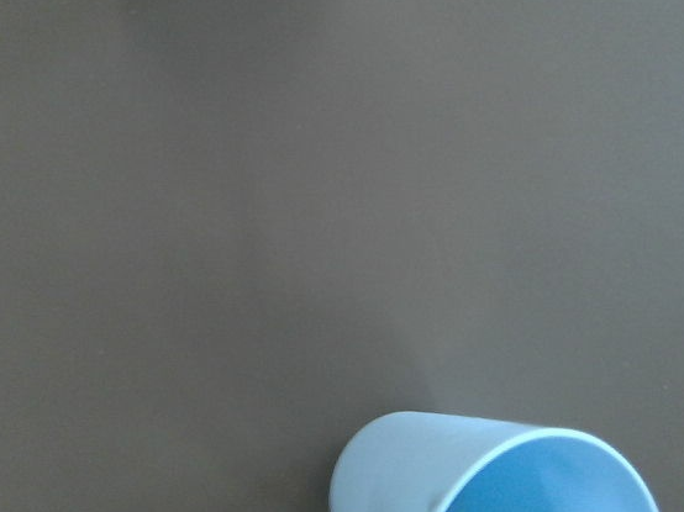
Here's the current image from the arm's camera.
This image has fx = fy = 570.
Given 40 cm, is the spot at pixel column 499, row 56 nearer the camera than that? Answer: yes
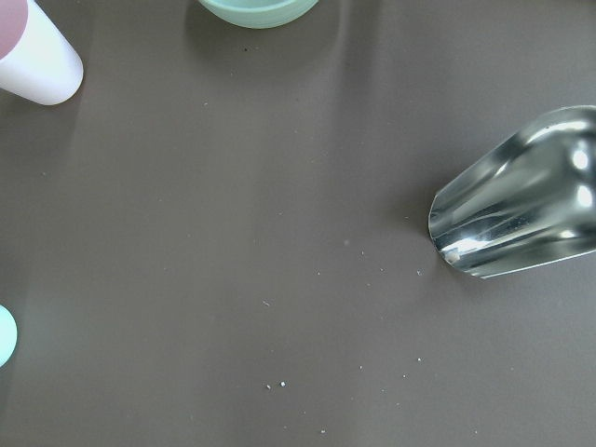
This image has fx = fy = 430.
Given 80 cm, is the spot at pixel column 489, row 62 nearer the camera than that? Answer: yes
